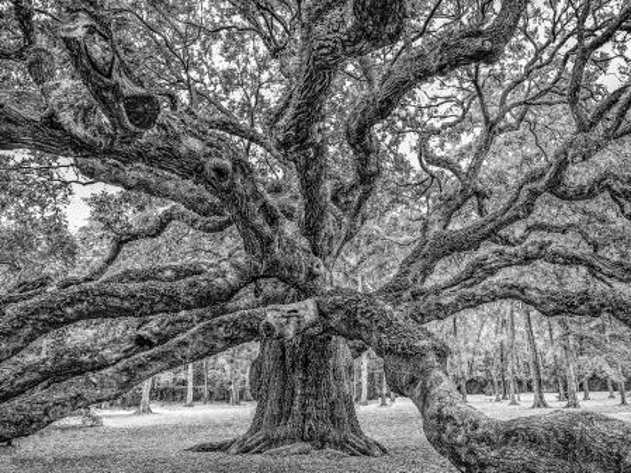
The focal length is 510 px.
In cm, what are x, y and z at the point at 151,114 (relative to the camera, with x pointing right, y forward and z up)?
(-148, 456, 110)

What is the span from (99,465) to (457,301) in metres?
6.73

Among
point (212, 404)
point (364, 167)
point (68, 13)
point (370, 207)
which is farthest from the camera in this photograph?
point (212, 404)

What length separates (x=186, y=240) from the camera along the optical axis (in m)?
13.9

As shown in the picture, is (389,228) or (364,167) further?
(389,228)

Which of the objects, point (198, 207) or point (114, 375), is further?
point (198, 207)

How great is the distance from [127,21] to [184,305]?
16.0 feet

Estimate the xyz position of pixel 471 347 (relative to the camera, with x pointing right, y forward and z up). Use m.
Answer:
(12.29, 39.83, -8.74)

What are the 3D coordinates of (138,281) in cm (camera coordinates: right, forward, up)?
(-258, 737, -65)

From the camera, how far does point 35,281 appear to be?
357 inches

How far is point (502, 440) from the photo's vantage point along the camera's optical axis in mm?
4240

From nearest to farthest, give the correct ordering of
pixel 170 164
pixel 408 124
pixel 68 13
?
pixel 68 13 < pixel 170 164 < pixel 408 124

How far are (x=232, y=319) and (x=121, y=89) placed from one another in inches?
106

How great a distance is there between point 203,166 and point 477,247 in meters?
5.79

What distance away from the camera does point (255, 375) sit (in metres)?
9.99

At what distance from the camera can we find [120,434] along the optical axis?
1554cm

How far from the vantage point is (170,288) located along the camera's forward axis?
258 inches

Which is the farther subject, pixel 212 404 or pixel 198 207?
pixel 212 404

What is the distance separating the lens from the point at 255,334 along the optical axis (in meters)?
5.79

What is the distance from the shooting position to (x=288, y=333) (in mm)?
5744

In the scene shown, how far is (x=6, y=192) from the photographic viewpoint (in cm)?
931

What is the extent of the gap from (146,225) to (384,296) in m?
4.99

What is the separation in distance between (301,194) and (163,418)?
19632mm
